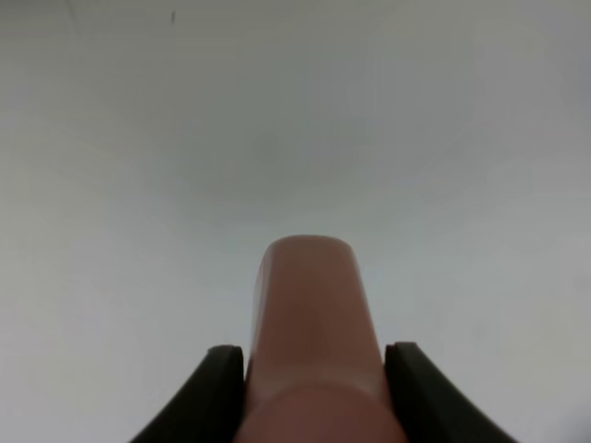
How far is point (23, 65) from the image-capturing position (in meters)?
0.214

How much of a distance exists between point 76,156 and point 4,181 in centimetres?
2.9

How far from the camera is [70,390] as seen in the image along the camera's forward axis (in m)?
0.247

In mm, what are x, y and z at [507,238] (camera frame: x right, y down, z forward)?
(88, 7, 236)

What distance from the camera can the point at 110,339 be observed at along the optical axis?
24.2cm

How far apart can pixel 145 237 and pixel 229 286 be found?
4.0 cm

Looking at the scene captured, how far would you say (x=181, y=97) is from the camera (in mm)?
217

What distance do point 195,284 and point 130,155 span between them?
0.059 m

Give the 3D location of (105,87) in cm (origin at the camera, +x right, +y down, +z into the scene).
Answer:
(-7.2, -5.1, 21.8)

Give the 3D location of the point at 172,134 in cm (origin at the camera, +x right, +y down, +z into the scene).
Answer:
(-4.8, -3.4, 22.2)

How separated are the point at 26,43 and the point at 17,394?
0.146 m

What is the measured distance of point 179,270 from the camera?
0.236m

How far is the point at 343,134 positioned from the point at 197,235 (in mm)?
72

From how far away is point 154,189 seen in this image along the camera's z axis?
0.744ft

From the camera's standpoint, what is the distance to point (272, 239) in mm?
234

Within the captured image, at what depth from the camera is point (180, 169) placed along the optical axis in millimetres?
225

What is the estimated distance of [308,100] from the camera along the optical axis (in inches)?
8.52

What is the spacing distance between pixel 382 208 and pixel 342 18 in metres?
0.075
